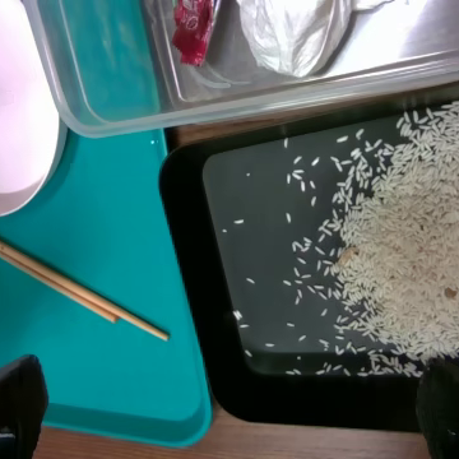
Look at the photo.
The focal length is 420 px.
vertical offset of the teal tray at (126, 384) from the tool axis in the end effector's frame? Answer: The gripper's vertical error to the teal tray at (126, 384), expressed in its own frame, is 0.204 m down.
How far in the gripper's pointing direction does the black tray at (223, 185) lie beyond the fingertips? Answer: 0.193 m or so.
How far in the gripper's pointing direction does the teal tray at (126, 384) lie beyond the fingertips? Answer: 0.200 m or so.
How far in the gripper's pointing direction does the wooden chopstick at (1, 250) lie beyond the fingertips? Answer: 0.249 m or so.
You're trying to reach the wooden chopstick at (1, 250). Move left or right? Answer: Left, no doubt.
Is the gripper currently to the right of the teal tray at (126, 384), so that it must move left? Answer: Yes.
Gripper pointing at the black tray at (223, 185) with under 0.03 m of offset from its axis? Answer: Yes.
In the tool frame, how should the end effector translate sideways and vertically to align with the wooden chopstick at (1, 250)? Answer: Go 0.203 m to the left and 0.098 m down.
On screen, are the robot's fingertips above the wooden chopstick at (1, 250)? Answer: No.
